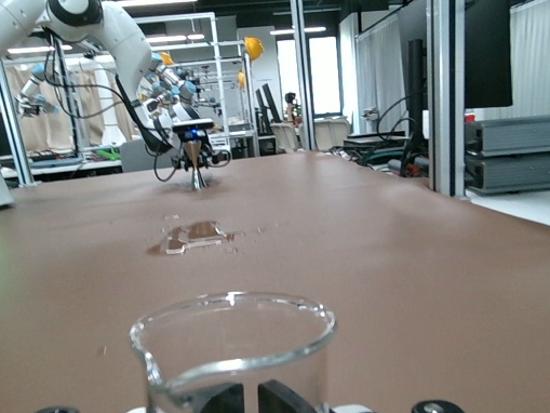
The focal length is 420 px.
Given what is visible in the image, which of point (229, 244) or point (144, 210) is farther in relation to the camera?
point (144, 210)

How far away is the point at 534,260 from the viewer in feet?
1.26

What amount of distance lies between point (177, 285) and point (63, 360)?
138 millimetres

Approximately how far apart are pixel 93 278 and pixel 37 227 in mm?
406

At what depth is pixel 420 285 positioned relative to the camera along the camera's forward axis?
0.36 m

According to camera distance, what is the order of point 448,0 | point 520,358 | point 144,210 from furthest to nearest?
point 144,210 → point 448,0 → point 520,358

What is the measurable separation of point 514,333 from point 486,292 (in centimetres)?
6.5

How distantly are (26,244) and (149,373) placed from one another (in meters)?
0.68

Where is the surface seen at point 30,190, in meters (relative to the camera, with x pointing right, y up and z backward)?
(-0.853, 0.054, -1.472)

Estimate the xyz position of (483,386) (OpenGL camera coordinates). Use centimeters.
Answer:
(11.5, -9.9, -22.2)

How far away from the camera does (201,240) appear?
581 mm

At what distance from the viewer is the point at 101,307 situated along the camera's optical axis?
387 millimetres

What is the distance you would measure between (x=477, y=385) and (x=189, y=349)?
178 mm

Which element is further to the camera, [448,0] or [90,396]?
[448,0]

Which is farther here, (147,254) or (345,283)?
(147,254)

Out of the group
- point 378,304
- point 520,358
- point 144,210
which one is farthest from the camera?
point 144,210

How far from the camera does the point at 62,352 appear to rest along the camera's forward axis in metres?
0.31

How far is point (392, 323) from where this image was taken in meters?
0.30

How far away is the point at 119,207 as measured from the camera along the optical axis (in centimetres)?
93.4

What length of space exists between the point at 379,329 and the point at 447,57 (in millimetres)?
457

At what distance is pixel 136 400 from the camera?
0.24 meters

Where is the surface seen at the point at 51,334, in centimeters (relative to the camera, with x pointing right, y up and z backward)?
(-18.5, -10.6, -34.2)

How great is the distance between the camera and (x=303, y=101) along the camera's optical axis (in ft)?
5.75
